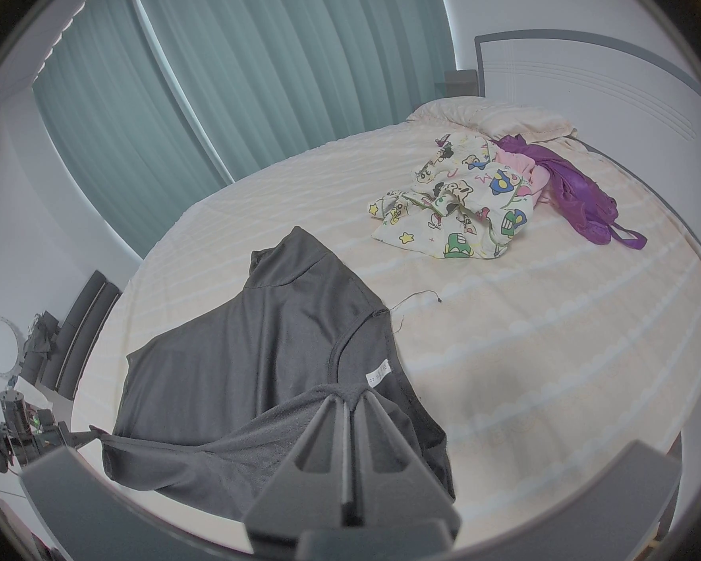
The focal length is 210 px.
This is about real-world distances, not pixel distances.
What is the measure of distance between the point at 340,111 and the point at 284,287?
4.619 ft

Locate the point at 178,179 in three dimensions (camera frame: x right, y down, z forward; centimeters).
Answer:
(-139.0, -83.5, 126.0)

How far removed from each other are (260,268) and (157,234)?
218.7cm

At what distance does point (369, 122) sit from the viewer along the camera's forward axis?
122.8 cm

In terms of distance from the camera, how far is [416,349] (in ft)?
0.714

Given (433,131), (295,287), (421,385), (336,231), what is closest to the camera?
(421,385)

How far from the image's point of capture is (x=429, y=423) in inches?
6.37

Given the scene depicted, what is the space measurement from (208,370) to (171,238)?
953 mm

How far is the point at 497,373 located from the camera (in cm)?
17.3

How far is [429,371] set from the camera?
199 mm

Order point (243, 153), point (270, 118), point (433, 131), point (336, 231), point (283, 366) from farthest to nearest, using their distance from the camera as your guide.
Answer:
point (243, 153) > point (270, 118) > point (433, 131) > point (336, 231) > point (283, 366)

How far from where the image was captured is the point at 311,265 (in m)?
0.329

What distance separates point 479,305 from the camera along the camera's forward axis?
0.737ft

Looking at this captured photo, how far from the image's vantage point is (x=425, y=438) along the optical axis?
0.153 m

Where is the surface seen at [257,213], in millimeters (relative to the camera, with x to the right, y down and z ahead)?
(-288, -209, 595)

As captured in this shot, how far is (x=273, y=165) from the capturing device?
1.027 metres

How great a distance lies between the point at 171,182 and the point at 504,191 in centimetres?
209.2

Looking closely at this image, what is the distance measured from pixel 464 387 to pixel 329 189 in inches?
21.71

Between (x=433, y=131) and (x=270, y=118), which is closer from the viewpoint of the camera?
(x=433, y=131)

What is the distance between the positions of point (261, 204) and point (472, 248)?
642 millimetres

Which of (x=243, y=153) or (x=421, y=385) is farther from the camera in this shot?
(x=243, y=153)

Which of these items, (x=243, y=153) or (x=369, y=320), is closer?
(x=369, y=320)

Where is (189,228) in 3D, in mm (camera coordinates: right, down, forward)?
(-765, -254, 806)
